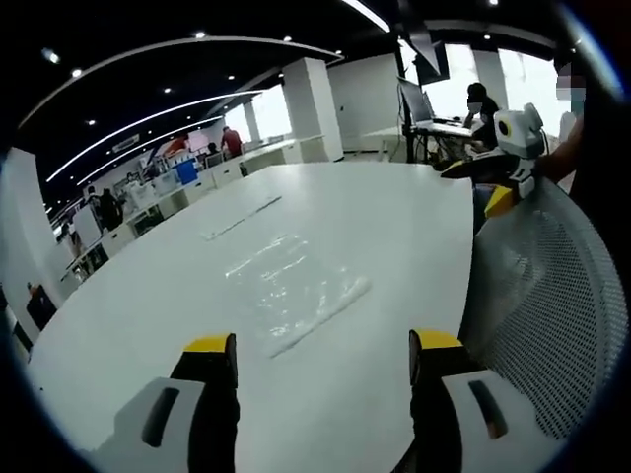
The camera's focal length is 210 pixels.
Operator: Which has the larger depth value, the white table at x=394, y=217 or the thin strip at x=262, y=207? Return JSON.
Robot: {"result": "thin strip"}
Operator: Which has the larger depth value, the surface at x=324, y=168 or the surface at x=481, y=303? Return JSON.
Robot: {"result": "surface at x=324, y=168"}
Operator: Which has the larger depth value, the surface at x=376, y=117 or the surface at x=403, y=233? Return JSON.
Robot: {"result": "surface at x=376, y=117"}
